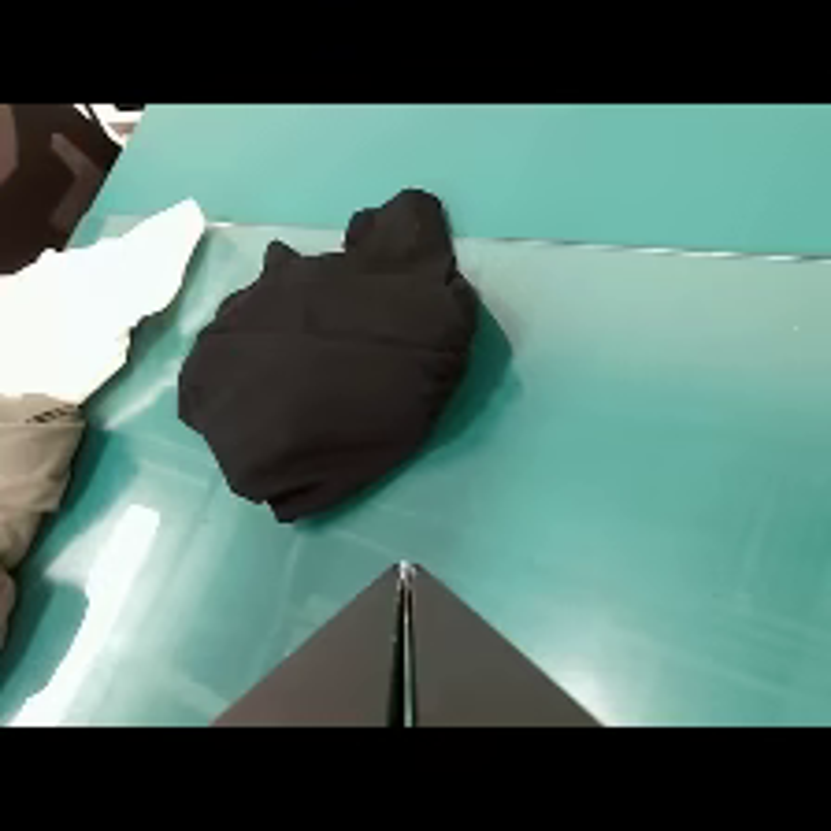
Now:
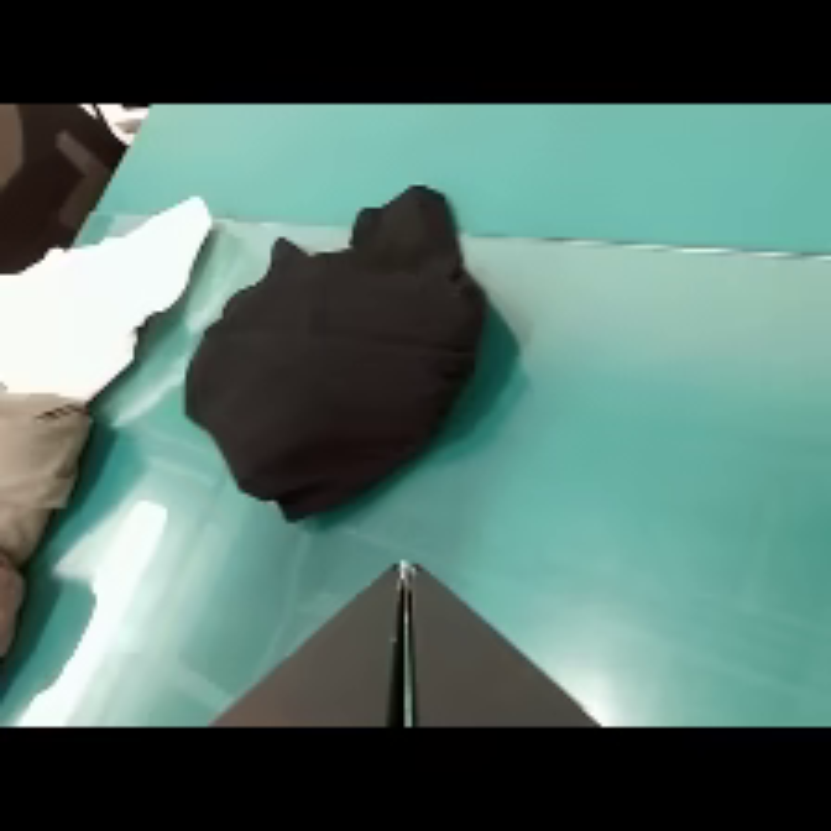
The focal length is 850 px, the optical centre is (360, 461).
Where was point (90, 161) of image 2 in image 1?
[83, 163]
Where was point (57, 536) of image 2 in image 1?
[49, 539]
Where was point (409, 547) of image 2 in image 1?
[404, 547]
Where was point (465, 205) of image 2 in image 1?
[460, 208]
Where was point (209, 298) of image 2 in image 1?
[202, 302]
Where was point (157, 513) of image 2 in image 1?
[150, 517]
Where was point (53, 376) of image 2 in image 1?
[46, 378]
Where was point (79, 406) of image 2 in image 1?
[72, 408]
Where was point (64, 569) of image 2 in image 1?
[56, 572]
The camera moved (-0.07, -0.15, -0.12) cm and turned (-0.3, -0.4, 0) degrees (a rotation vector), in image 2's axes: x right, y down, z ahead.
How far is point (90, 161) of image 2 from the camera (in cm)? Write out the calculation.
In image 1: (83, 163)
Lens distortion: small
With the camera's turn undone = (83, 163) rotated by (0.3, 0.4, 0) degrees = (89, 159)
Disparity in y = 159 - 161 = -2 px, too small to triangulate
Depth ~ 163.9 cm
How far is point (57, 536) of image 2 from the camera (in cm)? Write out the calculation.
In image 1: (49, 539)
Lens distortion: small
With the camera's turn undone = (49, 539) rotated by (0.3, 0.4, 0) degrees = (56, 534)
Disparity in y = 534 - 536 = -2 px, too small to triangulate
Depth ~ 77.4 cm
